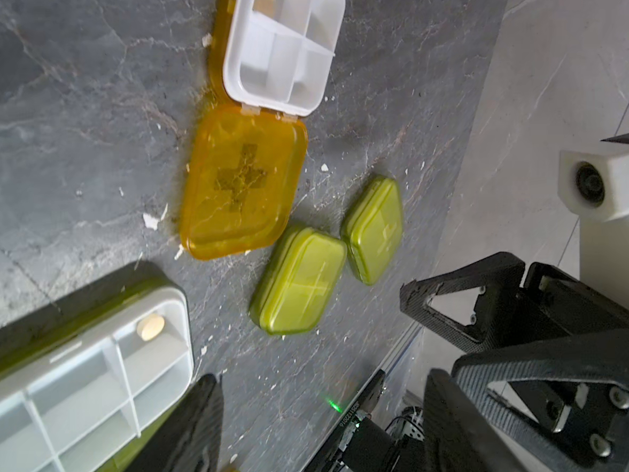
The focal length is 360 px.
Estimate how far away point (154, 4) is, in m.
0.127
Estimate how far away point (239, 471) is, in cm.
28.9
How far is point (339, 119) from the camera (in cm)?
24.7
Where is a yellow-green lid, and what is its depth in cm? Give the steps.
Position in the image: (372, 225)
Edges: (352, 265), (398, 188)
Span in pixels = √((398 - 352)² + (265 - 188)²) = 90 px
True span ≈ 7.6 cm
Distance from the camera = focal length × true span / span in pixels = 360 × 7.6 / 90 = 30.4 cm
